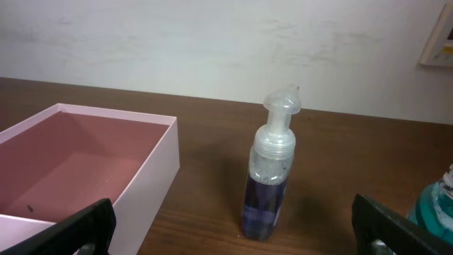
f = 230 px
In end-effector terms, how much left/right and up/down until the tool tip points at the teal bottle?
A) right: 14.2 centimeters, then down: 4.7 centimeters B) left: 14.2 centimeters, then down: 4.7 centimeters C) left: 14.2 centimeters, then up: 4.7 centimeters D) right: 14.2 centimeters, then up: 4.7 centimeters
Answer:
A)
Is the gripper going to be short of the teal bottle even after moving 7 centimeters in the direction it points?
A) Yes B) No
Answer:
B)
